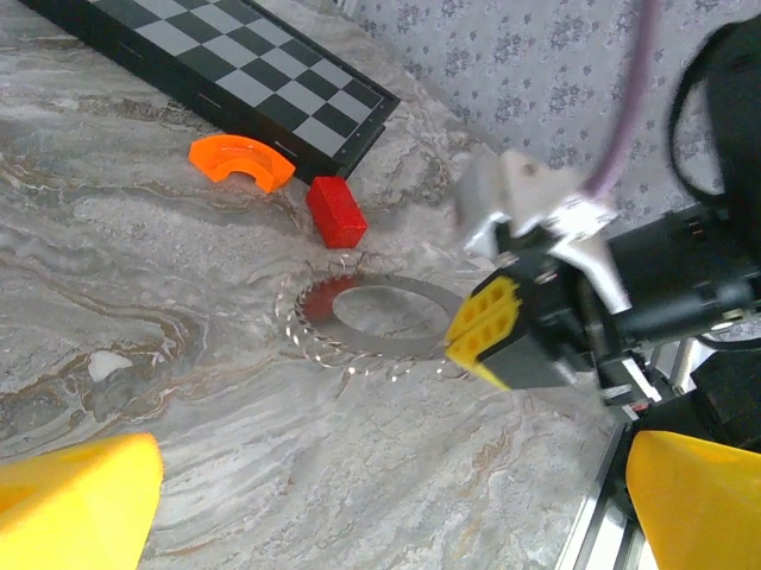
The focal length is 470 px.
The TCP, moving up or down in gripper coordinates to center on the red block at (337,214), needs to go 4 centimeters down.
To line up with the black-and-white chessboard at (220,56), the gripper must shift left.
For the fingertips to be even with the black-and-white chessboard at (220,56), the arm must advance 41 centimeters.
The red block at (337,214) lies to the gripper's left.
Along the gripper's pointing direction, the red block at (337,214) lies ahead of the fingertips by 32 centimeters.
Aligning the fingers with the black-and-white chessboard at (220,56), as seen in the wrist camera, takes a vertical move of 8 centimeters up.
